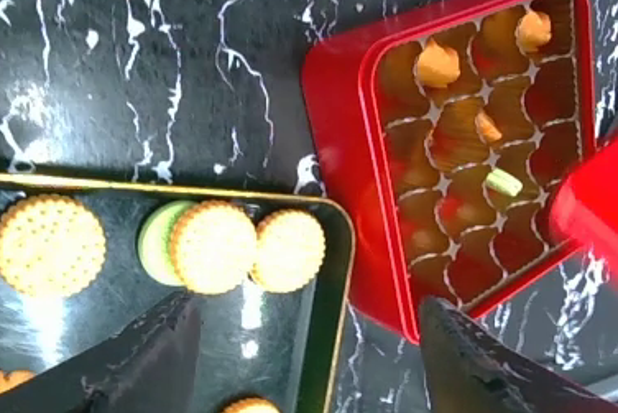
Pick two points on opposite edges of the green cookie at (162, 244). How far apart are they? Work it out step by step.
True size: about 3.9 cm
Edges: (157, 280), (169, 203)
Apparent size = sqrt((169 - 157)^2 + (280 - 203)^2) = 78 px
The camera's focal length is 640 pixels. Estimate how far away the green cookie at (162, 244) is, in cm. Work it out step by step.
Depth = focal length * true size / apparent size = 640 * 3.9 / 78 = 32.0 cm
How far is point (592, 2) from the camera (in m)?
0.494
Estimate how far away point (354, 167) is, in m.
0.347
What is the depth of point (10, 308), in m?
0.293
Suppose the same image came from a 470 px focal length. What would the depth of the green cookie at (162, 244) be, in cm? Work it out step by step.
Depth = focal length * true size / apparent size = 470 * 3.9 / 78 = 23.5 cm
